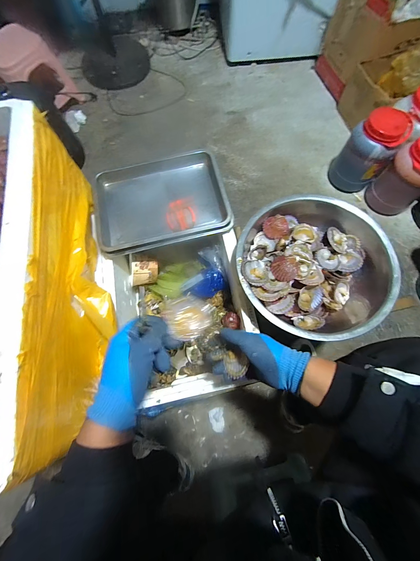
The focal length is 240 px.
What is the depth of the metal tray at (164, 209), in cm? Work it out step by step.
Opposite edges: (96, 220), (226, 192)
True size ≈ 40.5 cm
Apparent size = √((226 - 96)² + (220 - 192)²) = 133 px
Depth = focal length · true size / apparent size = 240 · 40.5 / 133 = 73.1 cm
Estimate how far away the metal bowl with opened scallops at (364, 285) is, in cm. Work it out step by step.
Opposite edges: (236, 268), (401, 269)
True size ≈ 43.7 cm
Apparent size = √((401 - 236)² + (269 - 268)²) = 165 px
Depth = focal length · true size / apparent size = 240 · 43.7 / 165 = 63.6 cm
